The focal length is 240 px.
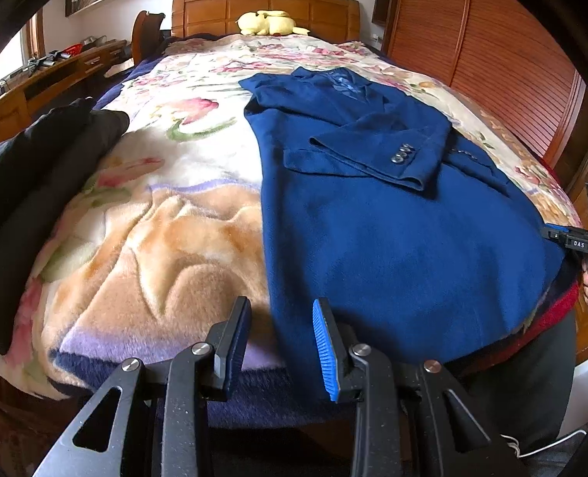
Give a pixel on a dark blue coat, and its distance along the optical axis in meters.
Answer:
(385, 238), 0.164 meters

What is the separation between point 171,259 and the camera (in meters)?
0.12

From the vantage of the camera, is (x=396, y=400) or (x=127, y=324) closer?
(x=396, y=400)

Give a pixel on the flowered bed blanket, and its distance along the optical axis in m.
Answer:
(164, 227), 0.139 m

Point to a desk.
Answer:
(56, 79)

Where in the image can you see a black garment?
(36, 188)

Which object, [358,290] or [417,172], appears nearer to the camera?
[358,290]

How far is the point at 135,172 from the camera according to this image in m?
0.21

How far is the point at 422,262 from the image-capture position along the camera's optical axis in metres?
0.15

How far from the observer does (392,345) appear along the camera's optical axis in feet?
0.38

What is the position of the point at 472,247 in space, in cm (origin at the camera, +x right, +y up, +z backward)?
(15.2, -0.7, -16.1)

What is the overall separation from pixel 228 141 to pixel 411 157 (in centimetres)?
21.8

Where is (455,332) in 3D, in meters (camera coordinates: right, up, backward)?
(0.103, -0.058, -0.117)

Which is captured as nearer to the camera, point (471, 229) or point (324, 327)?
point (324, 327)

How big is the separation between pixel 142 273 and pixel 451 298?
0.19 metres

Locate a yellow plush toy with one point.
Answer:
[269,24]

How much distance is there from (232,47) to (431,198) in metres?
1.31

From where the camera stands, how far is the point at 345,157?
236 mm

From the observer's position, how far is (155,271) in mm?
112

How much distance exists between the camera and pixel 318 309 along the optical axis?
10.4 centimetres

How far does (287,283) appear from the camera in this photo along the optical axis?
0.13 meters

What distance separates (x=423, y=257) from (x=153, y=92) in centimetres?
64.9
